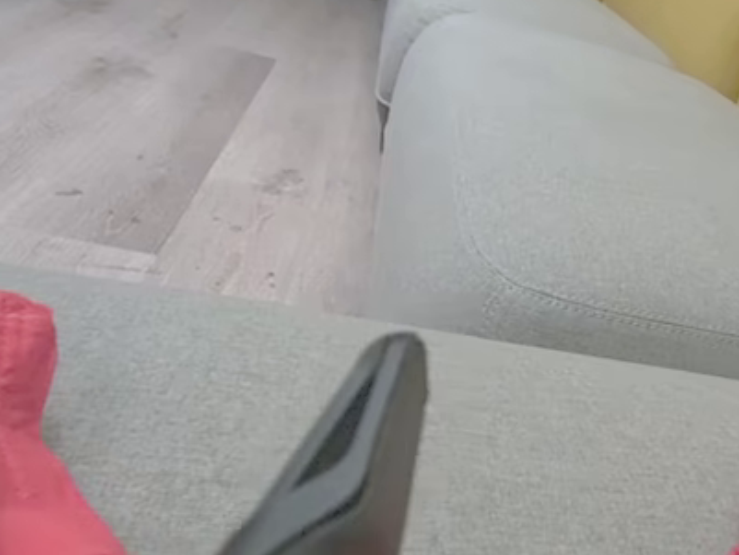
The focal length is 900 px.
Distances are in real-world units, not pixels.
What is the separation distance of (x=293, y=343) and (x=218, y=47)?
2.07 m

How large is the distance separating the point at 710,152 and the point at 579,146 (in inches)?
7.90

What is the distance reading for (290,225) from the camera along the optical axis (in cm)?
145.1

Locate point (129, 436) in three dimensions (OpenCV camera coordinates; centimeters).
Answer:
(-7.2, 4.9, 30.3)

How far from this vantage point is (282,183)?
1605 mm

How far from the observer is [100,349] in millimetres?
348

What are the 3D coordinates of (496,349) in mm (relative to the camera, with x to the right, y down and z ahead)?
(57, 33, 408)

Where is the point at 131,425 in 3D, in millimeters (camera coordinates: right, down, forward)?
(-72, 46, 307)

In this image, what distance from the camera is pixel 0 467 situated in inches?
9.95

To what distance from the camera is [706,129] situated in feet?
3.46

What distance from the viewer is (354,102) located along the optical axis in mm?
2167

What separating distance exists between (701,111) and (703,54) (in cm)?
68.6

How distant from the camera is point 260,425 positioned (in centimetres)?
32.0

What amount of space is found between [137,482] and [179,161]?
1362 millimetres

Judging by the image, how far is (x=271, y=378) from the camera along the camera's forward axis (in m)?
0.35

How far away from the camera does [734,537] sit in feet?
0.98

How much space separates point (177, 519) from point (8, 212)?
110.8 cm
